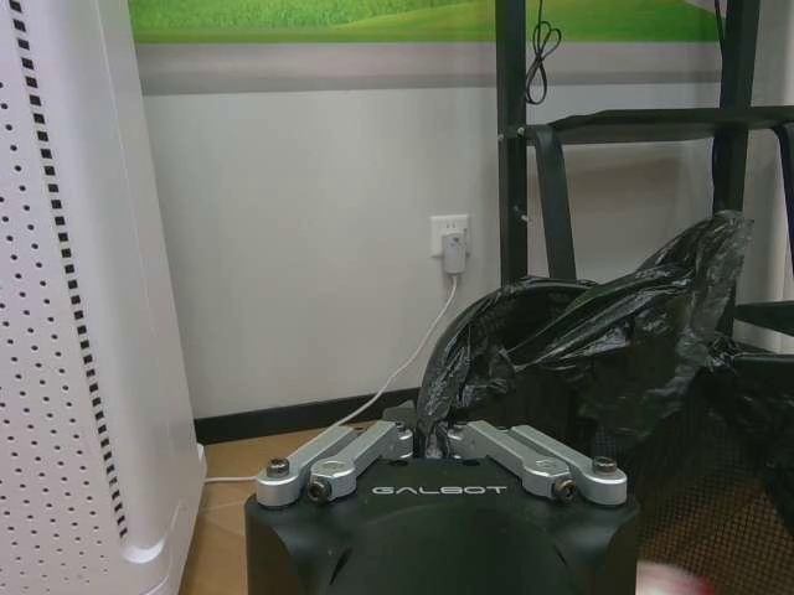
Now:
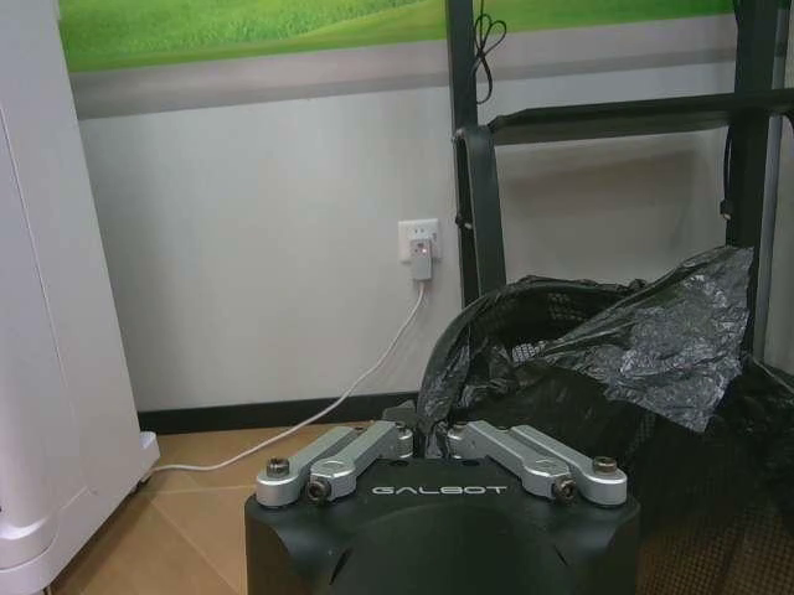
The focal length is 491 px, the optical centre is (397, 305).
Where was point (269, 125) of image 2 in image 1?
[305, 115]
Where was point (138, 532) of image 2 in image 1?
[212, 550]
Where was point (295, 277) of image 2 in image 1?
[328, 272]
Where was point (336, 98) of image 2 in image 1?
[375, 92]
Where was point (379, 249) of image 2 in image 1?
[411, 244]
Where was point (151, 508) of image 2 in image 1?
[211, 524]
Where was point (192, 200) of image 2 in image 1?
[219, 191]
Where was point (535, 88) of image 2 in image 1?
[555, 95]
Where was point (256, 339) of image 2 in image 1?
[283, 338]
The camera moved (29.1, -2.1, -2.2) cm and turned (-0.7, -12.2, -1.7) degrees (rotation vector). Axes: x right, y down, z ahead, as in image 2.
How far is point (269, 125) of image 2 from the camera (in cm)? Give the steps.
Same point in image 1: (305, 115)
Lens distortion: small
With the camera's turn undone = (305, 115) rotated by (0.7, 12.2, 1.7) degrees = (416, 110)
Parallax in x = 416 - 269 = 147 px
Pixels from centre = 416 - 397 = 19 px
Depth = (focal length × move right - pixels from centre × move ahead) / parallax = (491 × 29.1 - 19 × (-2.2)) / 147 = (14288.1 - (-41.8)) / 147 = 14329.9 / 147 = 97.5 cm
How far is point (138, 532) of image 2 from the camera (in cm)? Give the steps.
Same point in image 1: (212, 550)
Lens distortion: small
With the camera's turn undone = (212, 550) rotated by (0.7, 12.2, 1.7) degrees = (318, 526)
Parallax in x = 318 - 138 = 180 px
Pixels from centre = 318 - 397 = -79 px
Depth = (focal length × move right - pixels from centre × move ahead) / parallax = (491 × 29.1 - (-79) × (-2.2)) / 180 = (14288.1 - 173.8) / 180 = 14114.3 / 180 = 78.4 cm
